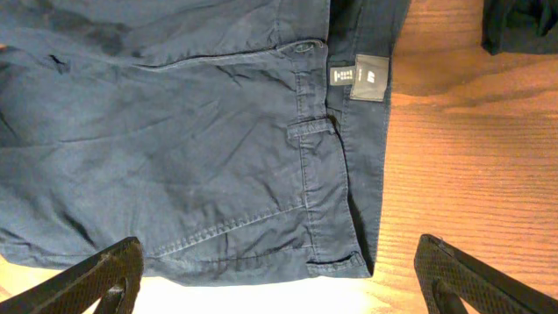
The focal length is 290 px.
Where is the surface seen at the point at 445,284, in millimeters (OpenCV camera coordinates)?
(46, 35, 78)

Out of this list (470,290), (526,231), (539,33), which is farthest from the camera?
(526,231)

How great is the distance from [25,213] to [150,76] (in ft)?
0.744

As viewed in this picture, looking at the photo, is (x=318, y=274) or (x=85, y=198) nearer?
(x=318, y=274)

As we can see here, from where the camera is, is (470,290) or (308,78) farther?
(308,78)

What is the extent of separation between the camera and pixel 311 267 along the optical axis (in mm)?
270

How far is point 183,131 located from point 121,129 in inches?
2.97

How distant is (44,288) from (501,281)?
4.02 inches

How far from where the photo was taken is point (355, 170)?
10.40 inches

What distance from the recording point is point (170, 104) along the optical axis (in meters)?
0.299

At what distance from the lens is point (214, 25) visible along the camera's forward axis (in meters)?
0.290

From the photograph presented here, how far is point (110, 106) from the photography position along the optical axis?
0.313 metres

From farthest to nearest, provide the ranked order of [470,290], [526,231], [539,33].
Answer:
[526,231]
[539,33]
[470,290]

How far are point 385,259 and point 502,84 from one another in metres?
0.181

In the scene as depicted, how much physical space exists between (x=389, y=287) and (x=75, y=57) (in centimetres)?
41.2

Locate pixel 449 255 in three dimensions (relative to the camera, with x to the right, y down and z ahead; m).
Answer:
(0.046, 0.027, 0.077)

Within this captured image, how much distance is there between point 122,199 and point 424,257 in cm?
31.0

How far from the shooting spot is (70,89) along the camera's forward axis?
12.72 inches

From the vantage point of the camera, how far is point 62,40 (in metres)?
0.320

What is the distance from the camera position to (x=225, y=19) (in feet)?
0.942

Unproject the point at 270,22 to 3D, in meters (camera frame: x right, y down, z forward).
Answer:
(-0.008, -0.132, 0.278)

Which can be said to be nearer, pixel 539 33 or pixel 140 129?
pixel 539 33

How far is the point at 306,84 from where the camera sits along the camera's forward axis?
10.71 inches
